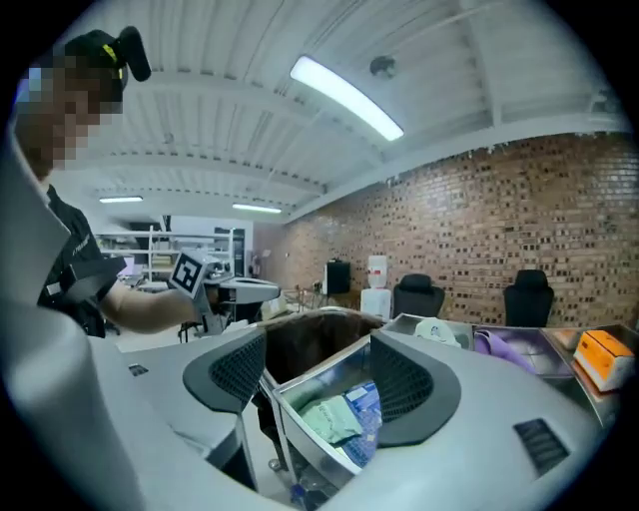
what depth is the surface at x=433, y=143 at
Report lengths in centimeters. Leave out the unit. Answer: 170.9
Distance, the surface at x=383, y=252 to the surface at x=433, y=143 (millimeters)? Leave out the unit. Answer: 2077
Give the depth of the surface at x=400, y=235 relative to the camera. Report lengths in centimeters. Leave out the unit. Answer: 225.7
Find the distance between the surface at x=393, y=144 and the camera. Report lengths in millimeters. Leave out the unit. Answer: 2268
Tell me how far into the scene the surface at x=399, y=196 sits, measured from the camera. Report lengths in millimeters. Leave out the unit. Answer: 2275
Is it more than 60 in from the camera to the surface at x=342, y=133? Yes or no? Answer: Yes
